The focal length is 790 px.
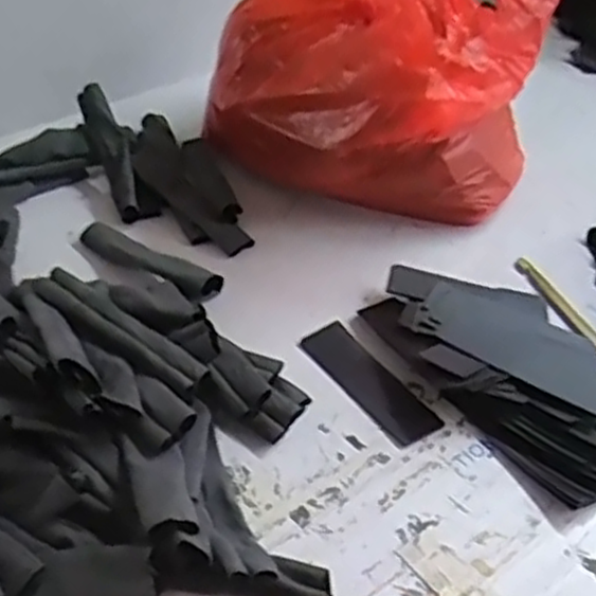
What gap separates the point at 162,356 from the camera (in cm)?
63.3

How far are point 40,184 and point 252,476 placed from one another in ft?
1.54

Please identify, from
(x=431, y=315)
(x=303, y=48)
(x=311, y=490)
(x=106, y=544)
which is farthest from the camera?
(x=303, y=48)

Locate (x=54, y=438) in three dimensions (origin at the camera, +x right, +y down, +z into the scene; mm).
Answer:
(-180, 104, 584)

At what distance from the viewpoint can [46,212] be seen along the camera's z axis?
0.89 metres

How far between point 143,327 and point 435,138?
359mm

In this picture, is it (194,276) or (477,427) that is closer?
(477,427)

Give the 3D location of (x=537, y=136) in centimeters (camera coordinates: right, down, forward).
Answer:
(42.4, -28.7, 142.1)

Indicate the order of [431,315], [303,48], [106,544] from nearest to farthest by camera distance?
[106,544]
[431,315]
[303,48]

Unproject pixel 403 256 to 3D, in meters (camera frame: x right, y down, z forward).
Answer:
(0.111, -0.043, 0.836)

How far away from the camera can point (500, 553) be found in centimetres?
58.3

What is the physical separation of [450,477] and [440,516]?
0.04 meters

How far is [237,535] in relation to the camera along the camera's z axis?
56.2cm

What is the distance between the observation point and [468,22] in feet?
2.61

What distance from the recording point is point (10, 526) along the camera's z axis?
532mm

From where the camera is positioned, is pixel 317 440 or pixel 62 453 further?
pixel 317 440

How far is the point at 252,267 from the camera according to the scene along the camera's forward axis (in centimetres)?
84.3

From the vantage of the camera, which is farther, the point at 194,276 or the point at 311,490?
the point at 194,276

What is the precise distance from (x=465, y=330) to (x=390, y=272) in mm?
121

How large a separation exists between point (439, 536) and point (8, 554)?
0.30 m

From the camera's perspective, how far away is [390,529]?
59.6 centimetres

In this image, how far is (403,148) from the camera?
0.79 metres

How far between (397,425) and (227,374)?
0.506 ft
